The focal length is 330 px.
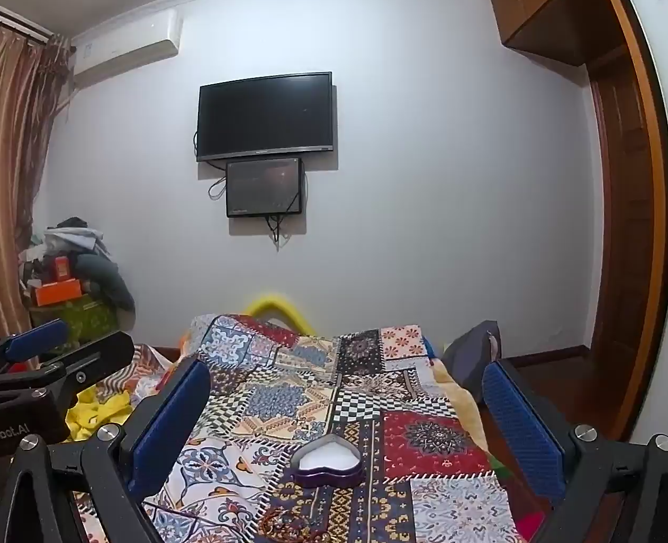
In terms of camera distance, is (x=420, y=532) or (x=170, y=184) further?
(x=170, y=184)

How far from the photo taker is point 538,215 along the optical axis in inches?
64.13

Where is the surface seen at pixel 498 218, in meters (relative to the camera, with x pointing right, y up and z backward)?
(0.909, 0.295, -1.636)

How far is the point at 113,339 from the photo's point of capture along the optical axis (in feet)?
0.42

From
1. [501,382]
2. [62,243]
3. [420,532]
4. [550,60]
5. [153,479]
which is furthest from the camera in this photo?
[550,60]

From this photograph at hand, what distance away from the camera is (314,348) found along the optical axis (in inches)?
40.63

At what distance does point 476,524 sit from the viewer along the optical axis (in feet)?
0.85

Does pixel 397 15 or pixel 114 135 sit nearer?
pixel 397 15

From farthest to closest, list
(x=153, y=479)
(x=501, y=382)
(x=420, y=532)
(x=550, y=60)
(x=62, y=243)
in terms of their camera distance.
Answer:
(x=550, y=60) > (x=62, y=243) > (x=420, y=532) > (x=501, y=382) > (x=153, y=479)

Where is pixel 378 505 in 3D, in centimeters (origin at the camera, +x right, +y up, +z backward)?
(5.2, -28.1, -31.8)

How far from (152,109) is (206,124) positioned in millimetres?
454

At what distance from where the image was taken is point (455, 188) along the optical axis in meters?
1.62

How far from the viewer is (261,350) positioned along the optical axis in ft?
2.89

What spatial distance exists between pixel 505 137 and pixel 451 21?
0.80m

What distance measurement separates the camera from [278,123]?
1512 mm

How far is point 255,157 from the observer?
1.56m

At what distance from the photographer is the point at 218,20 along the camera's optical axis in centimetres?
146.7

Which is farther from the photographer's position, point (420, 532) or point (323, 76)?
point (323, 76)

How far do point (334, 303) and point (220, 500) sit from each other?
55.80 inches

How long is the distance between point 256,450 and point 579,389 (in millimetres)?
1855

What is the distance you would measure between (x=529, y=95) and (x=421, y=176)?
93.2 centimetres

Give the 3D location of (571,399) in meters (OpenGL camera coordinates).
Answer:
(1.302, -0.705, -1.349)

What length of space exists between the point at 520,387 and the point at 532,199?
192.7 cm
